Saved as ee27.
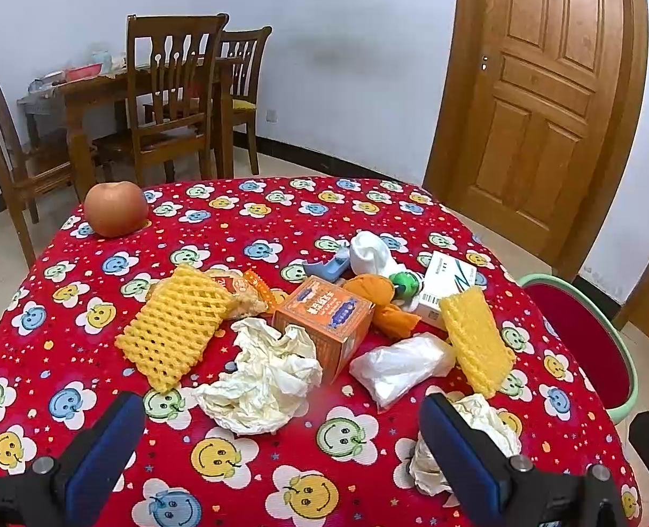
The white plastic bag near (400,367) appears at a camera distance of 0.20 m.
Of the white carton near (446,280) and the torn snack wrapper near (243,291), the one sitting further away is the white carton.
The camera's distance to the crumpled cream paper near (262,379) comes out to 0.17 m.
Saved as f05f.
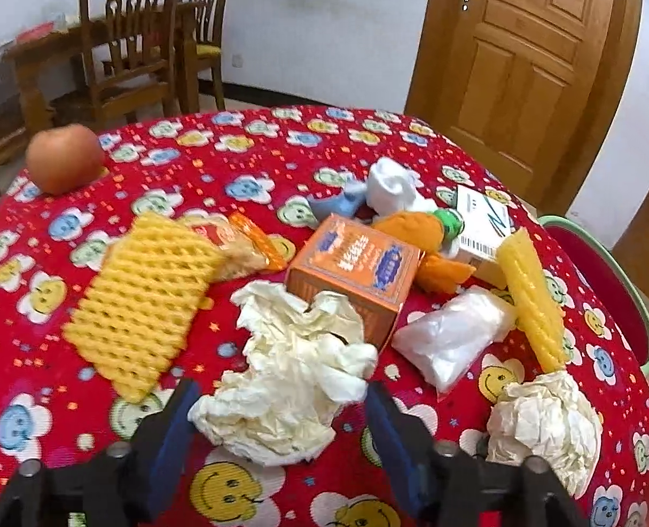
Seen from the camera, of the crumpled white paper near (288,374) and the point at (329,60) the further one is the point at (329,60).
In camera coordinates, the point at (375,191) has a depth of 0.20 m.
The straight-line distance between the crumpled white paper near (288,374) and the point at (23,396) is 0.14 m.
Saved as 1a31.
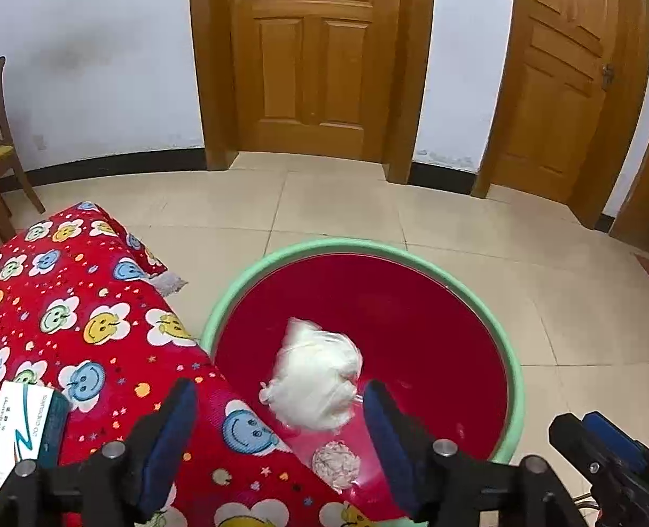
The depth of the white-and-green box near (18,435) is 0.10 m.
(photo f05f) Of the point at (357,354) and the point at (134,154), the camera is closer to the point at (357,354).
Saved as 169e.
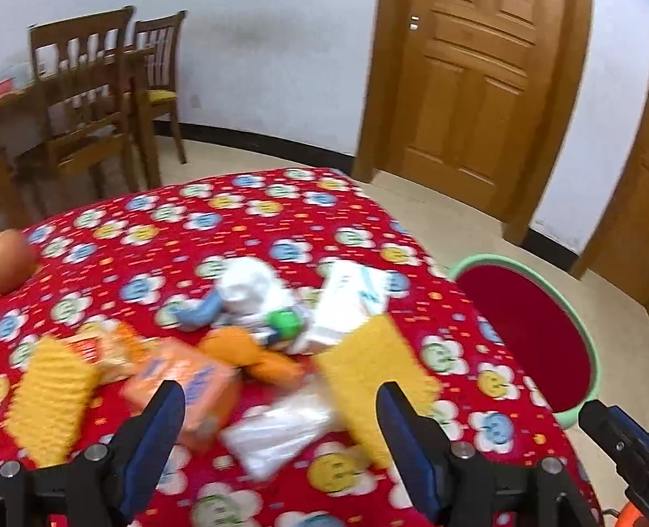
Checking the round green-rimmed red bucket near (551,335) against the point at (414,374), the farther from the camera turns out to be the round green-rimmed red bucket near (551,335).
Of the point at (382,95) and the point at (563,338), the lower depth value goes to the point at (563,338).
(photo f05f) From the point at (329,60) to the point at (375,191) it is 1.76 m.
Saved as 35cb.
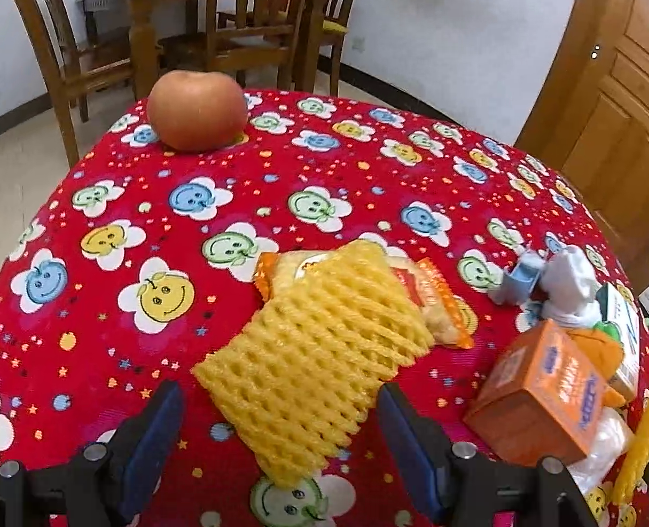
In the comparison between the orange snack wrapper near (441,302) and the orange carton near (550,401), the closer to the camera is the orange carton.
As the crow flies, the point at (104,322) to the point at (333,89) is 1.85 m.
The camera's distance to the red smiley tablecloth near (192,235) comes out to 0.17 m.
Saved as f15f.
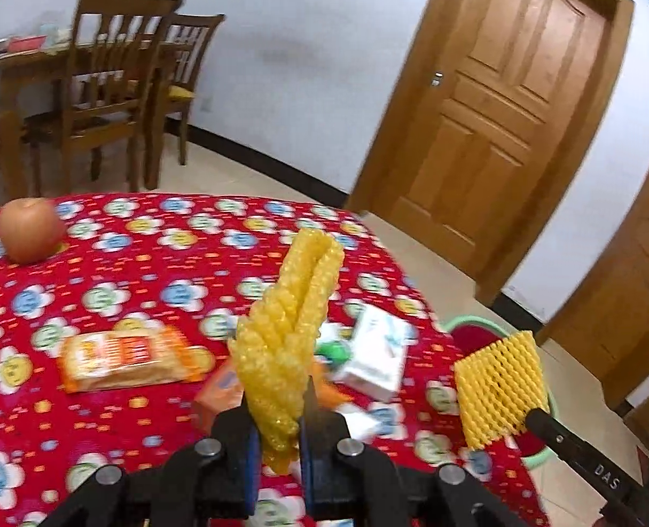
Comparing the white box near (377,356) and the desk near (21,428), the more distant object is the white box.
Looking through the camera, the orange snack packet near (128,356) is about 0.19 m away.
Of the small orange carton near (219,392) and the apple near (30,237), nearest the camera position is the small orange carton.
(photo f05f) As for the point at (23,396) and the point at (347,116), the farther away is the point at (347,116).
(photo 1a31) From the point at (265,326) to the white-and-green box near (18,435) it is 0.22 m.
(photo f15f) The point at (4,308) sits 0.18 m from the camera.
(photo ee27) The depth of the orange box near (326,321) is 0.19 m.
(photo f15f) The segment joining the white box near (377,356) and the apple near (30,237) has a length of 0.34 m.
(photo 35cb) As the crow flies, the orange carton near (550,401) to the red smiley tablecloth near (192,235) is 0.18 m.
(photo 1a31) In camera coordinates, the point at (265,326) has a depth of 0.29 m.
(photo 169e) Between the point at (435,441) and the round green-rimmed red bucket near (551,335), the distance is 0.44 m.
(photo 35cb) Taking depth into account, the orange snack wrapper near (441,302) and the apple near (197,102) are 0.20 m apart.
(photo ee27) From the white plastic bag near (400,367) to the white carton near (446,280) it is 0.12 m.
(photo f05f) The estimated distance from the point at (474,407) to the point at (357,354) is 0.09 m.
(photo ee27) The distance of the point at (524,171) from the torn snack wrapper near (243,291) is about 1.84 m.
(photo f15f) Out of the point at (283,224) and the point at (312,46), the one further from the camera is the point at (312,46).
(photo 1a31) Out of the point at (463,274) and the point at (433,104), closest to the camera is the point at (463,274).
